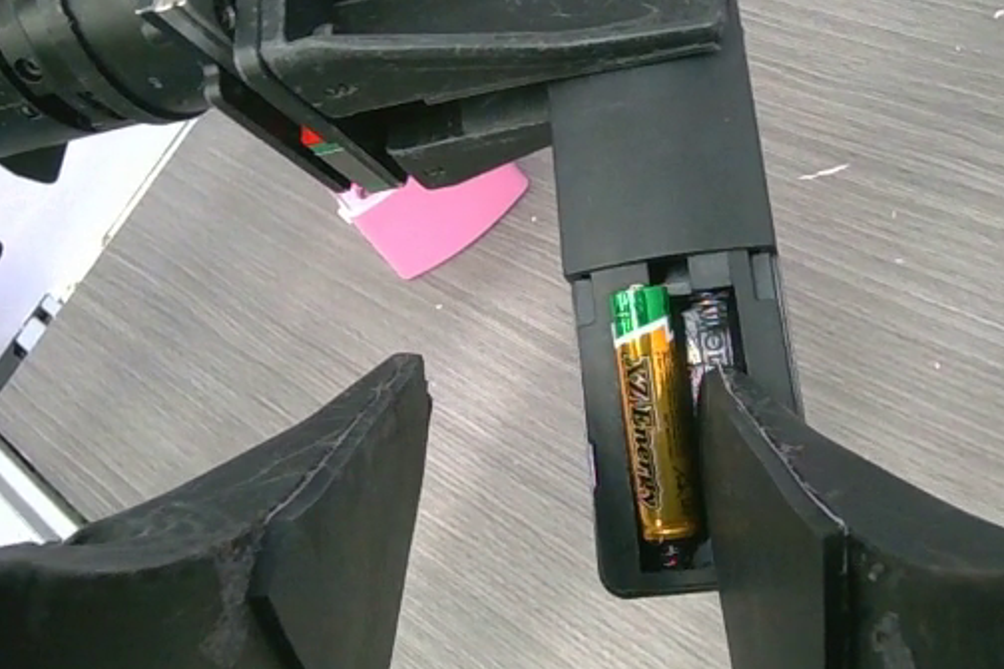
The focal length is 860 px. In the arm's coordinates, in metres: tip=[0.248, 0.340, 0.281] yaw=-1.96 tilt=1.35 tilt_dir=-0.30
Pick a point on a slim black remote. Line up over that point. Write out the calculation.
Slim black remote: pixel (664, 144)
Where the gripper would land: (561, 383)
Gap right in the picture: about 0.022 m
Gap up in the picture: about 0.039 m
Picture right, in the arm's axes = (cos(yaw), sin(yaw)) = (cos(-1.96), sin(-1.96)) = (-0.379, -0.925)
Picture up, in the arm's axes = (-sin(yaw), cos(yaw)) = (0.925, -0.379)
Move = gap right * picture right + gap up * picture up = 0.022 * (-0.379, -0.925) + 0.039 * (0.925, -0.379) = (0.028, -0.035) m
New position = tip + move = (0.248, 0.340) + (0.028, -0.035) = (0.276, 0.305) m
Length of the move = sqrt(0.028^2 + (-0.035)^2) = 0.045 m
Lined up before moving (within 0.02 m)? 0.045 >= 0.02, so no
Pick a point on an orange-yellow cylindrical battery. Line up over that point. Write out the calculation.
Orange-yellow cylindrical battery: pixel (656, 429)
Where the gripper would land: (561, 383)
Gap right in the picture: about 0.016 m
Gap up in the picture: about -0.010 m
Picture right, in the arm's axes = (cos(yaw), sin(yaw)) = (cos(-1.96), sin(-1.96)) = (-0.379, -0.925)
Picture up, in the arm's axes = (-sin(yaw), cos(yaw)) = (0.925, -0.379)
Move = gap right * picture right + gap up * picture up = 0.016 * (-0.379, -0.925) + (-0.010) * (0.925, -0.379) = (-0.015, -0.011) m
New position = tip + move = (0.248, 0.340) + (-0.015, -0.011) = (0.233, 0.329) m
Length of the move = sqrt((-0.015)^2 + (-0.011)^2) = 0.019 m
Lined up before moving (within 0.02 m)? 0.019 < 0.02, so yes
